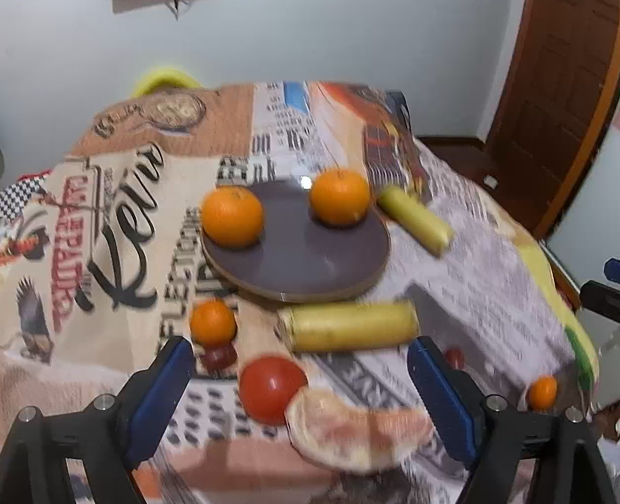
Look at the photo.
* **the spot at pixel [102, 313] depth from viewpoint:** 225 mm.
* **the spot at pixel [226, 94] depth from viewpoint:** 556 mm.
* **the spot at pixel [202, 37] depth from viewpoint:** 968 mm.
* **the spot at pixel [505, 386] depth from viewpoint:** 219 mm.
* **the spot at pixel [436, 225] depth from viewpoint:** 323 mm.
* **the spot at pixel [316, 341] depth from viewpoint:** 220 mm.
